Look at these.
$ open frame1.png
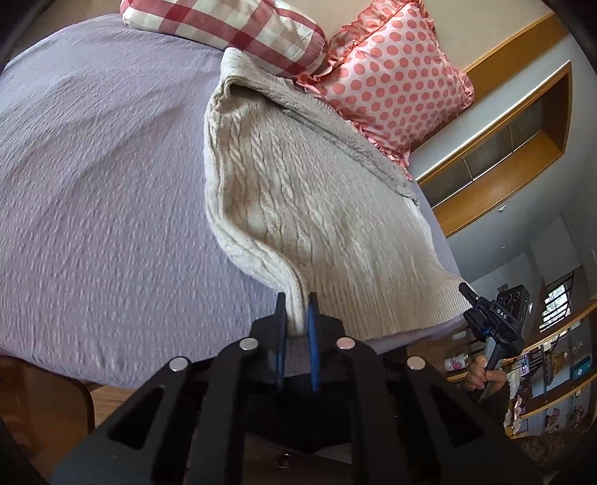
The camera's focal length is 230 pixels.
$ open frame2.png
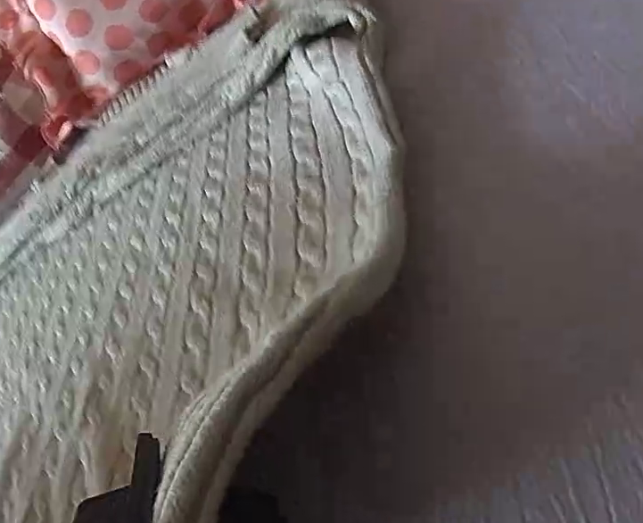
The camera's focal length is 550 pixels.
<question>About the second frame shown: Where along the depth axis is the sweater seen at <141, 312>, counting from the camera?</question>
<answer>23.0cm.</answer>
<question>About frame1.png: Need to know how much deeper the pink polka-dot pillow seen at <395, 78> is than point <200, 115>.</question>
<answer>23.8cm.</answer>
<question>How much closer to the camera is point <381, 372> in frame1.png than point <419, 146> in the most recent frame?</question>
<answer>13.9cm.</answer>
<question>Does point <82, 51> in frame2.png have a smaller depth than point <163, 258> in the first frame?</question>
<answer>No.</answer>
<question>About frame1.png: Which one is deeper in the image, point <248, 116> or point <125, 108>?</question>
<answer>Point <248, 116>.</answer>
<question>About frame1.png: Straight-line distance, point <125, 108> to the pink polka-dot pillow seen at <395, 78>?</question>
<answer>55.7cm.</answer>
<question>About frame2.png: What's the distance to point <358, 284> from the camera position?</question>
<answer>13.1cm.</answer>
